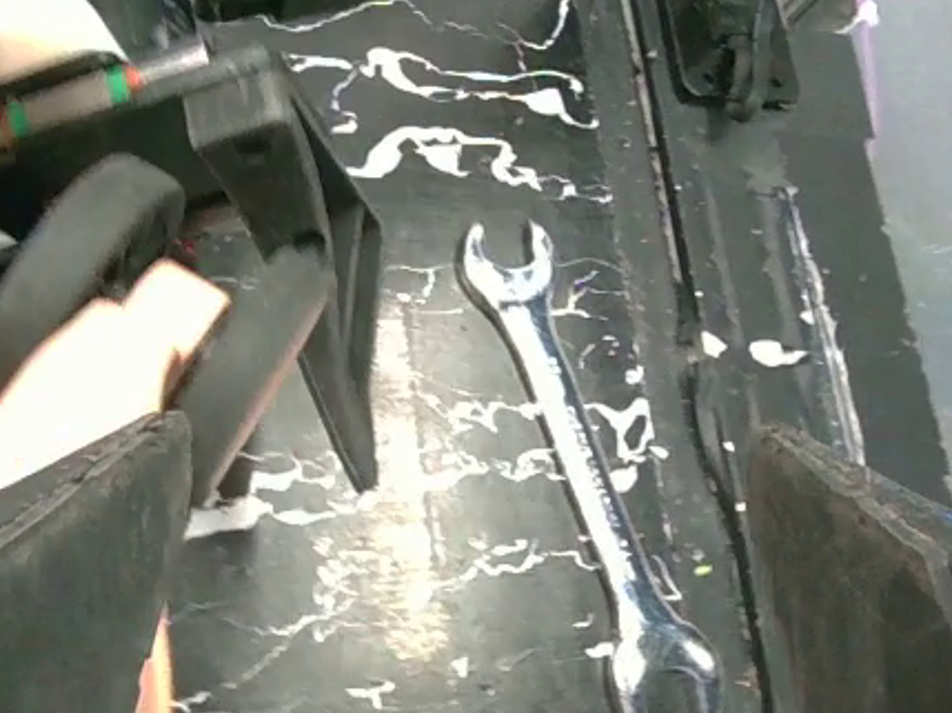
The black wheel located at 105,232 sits 8.1 centimetres from the gripper's fingertips.
